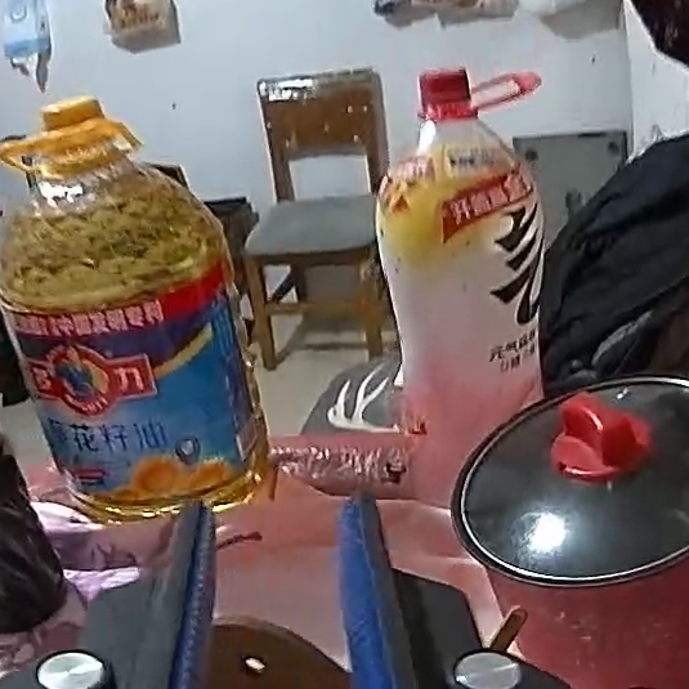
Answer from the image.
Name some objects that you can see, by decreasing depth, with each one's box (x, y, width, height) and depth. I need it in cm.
1. wooden chair: [243, 70, 145, 300]; 242.1 cm
2. pink plastic bottle: [376, 68, 169, 434]; 44.7 cm

